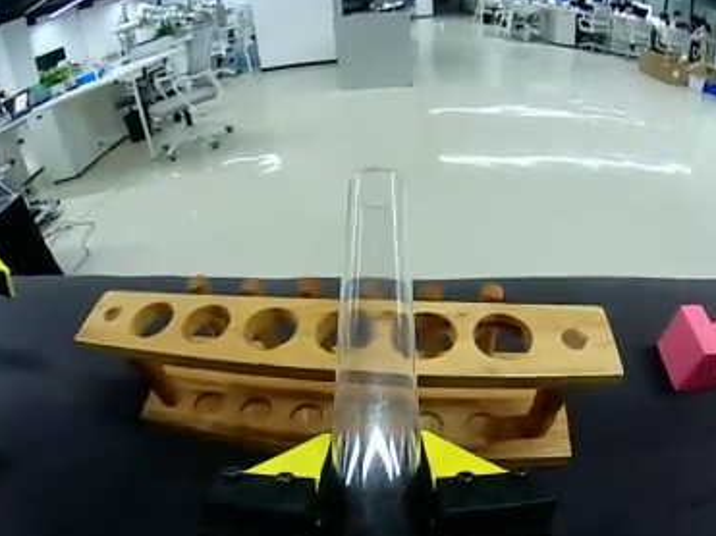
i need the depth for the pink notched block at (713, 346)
Estimated at 168 millimeters.
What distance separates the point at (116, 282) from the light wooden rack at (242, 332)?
Close to 244 millimeters.
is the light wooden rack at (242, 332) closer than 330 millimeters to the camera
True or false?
true
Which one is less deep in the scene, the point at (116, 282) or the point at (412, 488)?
The point at (412, 488) is in front.
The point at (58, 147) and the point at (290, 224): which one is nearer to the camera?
That's the point at (290, 224).
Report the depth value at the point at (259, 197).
Roughly 2081 millimeters.
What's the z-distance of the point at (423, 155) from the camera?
About 2324 millimeters from the camera.
